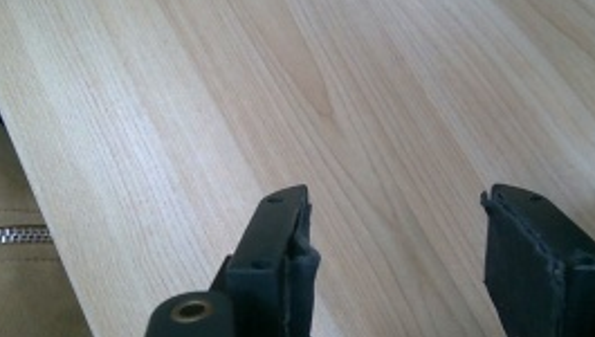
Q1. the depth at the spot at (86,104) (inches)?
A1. That's 8.8in.

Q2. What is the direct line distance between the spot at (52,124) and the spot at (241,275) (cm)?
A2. Estimated: 18.1cm.

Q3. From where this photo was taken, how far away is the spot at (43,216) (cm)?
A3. 21.1cm.

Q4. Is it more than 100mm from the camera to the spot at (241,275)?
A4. no

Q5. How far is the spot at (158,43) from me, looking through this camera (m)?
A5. 0.226m or so.

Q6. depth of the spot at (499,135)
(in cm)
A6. Roughly 18.6cm from the viewpoint.

